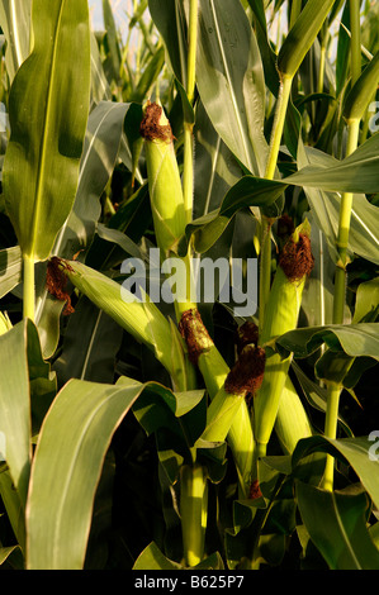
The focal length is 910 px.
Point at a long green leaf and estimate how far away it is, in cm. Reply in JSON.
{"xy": [72, 469], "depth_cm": 86.3}
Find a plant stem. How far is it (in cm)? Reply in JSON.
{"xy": [340, 305], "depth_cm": 111.6}
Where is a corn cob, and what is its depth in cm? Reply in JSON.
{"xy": [279, 325], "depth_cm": 104.9}
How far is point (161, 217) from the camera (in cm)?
108.6
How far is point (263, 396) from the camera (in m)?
1.068
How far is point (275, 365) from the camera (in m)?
1.059
